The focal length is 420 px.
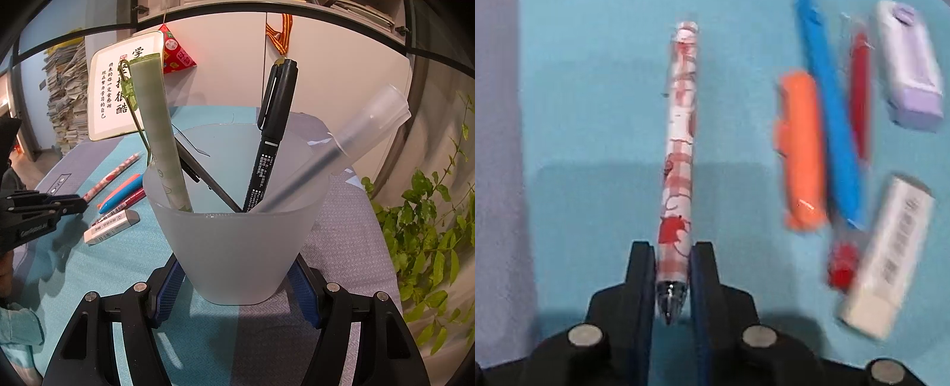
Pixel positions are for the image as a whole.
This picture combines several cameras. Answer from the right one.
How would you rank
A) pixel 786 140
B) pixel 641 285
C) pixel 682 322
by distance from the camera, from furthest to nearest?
pixel 786 140 → pixel 682 322 → pixel 641 285

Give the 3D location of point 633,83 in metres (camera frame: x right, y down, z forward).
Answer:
(-0.033, -0.046, 0.168)

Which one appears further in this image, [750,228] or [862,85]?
[862,85]

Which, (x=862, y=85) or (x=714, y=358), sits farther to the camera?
(x=862, y=85)

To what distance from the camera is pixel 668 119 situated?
152mm

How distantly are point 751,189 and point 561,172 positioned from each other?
6.9 centimetres

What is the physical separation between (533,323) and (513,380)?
1.97 inches

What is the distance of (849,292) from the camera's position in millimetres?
126

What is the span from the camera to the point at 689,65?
163mm

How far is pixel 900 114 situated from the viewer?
0.523 feet

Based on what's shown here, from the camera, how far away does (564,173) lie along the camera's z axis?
0.145 meters

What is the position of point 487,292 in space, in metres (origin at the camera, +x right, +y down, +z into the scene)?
(-0.073, 0.034, 0.120)

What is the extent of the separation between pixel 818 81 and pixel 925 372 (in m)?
0.115

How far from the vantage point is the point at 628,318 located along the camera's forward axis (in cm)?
8.9

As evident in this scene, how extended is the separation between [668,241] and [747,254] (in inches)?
1.04

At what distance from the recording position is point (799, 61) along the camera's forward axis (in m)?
0.178

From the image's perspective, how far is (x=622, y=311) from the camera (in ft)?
0.299
